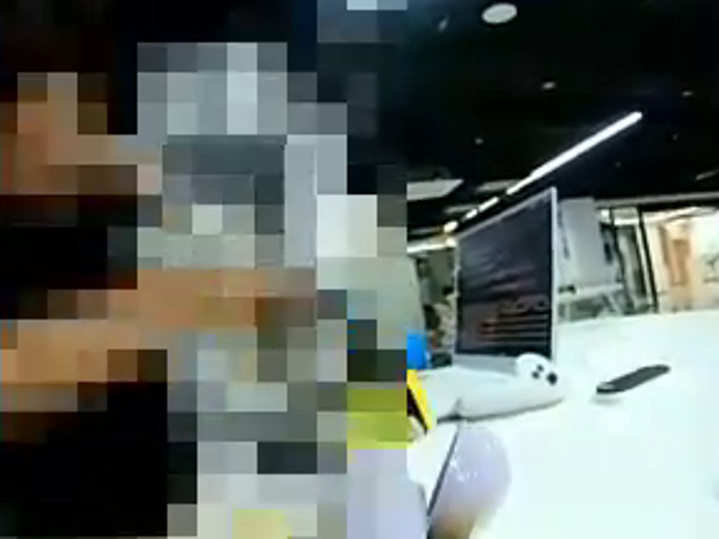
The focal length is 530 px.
[request] Checking: how far is point (x=712, y=485) from my camera right now in meters? Reply in plain English.
[reply] The depth is 0.246 m.
[request] Could you check which is nearer to the camera, point (x=410, y=522) or point (x=635, y=517)? Reply in plain English.
[reply] Point (x=410, y=522) is closer to the camera.
[request] Would you say point (x=687, y=390) is behind point (x=478, y=442), depth-wise, from the camera's view? Return a boolean.
[reply] True
[request] Distance from camera to point (x=582, y=520): does it exceed 0.1 m? Return a boolean.
[reply] True
